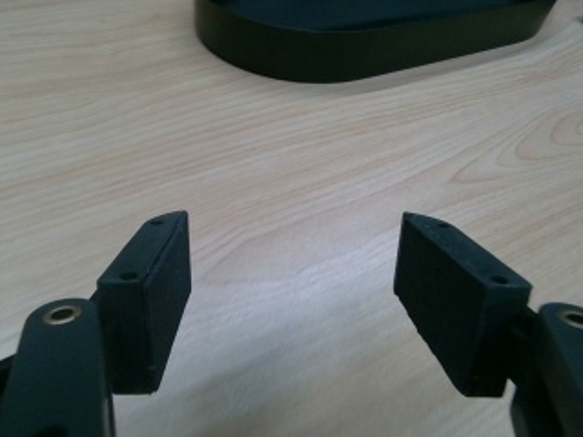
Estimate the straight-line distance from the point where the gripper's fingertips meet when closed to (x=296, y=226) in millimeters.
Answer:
53

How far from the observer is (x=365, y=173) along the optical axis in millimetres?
193

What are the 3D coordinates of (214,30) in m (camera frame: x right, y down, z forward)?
(-0.048, -0.116, 0.239)

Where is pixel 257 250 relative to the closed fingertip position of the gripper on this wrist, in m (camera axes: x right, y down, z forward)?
(-0.013, 0.005, 0.042)

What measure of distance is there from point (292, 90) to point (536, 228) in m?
0.143

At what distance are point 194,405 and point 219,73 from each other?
0.189 m

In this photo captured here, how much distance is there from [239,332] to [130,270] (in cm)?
7.1

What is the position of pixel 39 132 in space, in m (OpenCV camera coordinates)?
(-0.126, -0.043, 0.186)

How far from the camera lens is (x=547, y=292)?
0.160m

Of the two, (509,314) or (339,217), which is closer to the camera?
(509,314)

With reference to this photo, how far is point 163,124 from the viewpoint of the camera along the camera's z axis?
200 millimetres

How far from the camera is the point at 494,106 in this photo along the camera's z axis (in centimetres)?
24.5

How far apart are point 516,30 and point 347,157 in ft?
0.639

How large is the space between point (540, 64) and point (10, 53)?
1.149ft

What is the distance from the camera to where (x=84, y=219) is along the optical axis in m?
0.155

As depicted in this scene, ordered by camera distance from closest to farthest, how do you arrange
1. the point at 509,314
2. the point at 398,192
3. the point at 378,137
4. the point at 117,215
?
the point at 509,314, the point at 117,215, the point at 398,192, the point at 378,137

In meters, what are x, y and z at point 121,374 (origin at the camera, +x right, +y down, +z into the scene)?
(-0.031, 0.029, 0.070)

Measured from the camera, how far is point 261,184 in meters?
0.180

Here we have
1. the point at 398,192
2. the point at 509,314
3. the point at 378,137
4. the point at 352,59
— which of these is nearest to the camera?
the point at 509,314

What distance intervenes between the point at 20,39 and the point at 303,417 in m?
0.280

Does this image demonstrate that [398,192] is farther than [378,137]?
No

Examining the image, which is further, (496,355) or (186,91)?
(186,91)

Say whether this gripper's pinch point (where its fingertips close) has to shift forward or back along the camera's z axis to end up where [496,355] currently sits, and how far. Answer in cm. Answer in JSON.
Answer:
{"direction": "back", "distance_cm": 3.9}

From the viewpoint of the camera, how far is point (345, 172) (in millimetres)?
192

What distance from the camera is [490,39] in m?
0.288

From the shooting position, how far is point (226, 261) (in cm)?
15.1

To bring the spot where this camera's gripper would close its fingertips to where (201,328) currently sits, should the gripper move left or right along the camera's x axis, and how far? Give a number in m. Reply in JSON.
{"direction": "left", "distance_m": 0.030}
